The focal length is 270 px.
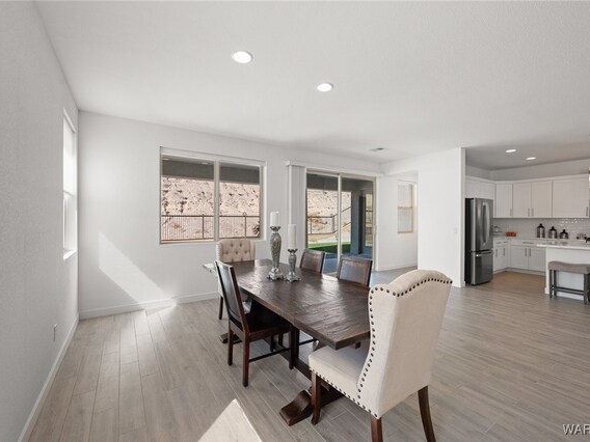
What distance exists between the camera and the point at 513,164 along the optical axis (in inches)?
265

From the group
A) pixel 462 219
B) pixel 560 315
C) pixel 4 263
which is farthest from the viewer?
pixel 462 219

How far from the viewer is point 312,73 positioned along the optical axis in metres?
2.52

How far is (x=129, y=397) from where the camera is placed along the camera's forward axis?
1.96 metres

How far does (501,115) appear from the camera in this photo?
3560 mm

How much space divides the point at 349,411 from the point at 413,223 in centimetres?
657

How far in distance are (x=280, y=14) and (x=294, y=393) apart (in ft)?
8.71

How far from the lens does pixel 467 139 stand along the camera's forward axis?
4616 mm

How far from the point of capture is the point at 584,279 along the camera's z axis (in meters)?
4.30

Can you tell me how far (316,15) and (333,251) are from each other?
4964 millimetres

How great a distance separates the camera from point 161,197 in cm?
404

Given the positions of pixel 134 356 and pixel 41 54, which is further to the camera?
pixel 134 356

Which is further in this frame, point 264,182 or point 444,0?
point 264,182

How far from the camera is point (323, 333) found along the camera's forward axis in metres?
1.43

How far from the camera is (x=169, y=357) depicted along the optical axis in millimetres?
2518

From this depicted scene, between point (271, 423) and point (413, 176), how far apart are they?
6.79 m

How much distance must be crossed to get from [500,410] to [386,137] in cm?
379

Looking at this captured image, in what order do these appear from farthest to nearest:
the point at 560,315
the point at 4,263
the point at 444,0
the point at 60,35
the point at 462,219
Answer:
the point at 462,219 > the point at 560,315 > the point at 60,35 > the point at 444,0 > the point at 4,263

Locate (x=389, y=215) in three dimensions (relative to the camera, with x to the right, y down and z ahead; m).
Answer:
(2.35, -0.15, 6.96)

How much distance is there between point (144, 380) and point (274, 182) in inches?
140

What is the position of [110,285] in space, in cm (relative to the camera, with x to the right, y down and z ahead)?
(-244, 86, 357)

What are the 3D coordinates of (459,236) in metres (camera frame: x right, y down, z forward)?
(3.03, 0.28, 5.13)

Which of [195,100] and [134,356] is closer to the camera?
[134,356]
